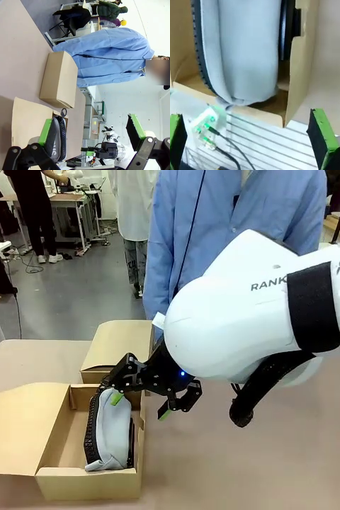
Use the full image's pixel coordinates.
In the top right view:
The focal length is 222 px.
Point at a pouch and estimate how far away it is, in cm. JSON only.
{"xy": [239, 13], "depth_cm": 22.7}
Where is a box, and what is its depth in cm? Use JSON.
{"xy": [303, 33], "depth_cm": 20.6}
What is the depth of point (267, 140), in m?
0.557
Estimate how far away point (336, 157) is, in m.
0.090
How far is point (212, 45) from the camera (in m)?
0.226
